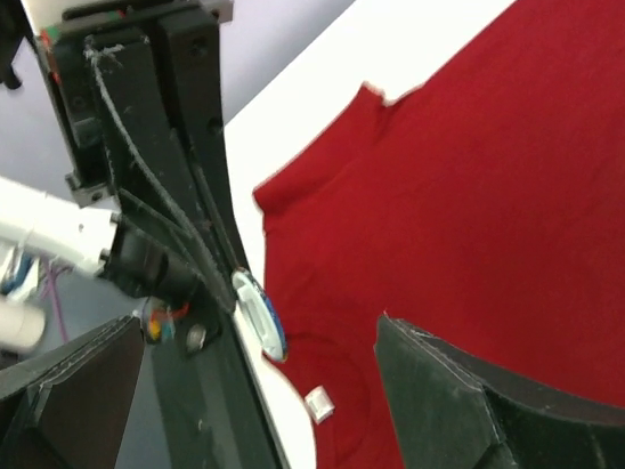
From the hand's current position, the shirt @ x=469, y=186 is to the right.
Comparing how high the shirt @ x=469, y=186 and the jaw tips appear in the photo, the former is higher.
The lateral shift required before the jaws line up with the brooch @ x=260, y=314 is 0.003 metres right.
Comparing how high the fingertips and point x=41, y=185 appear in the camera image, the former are lower.
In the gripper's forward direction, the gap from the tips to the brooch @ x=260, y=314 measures 0.019 metres.
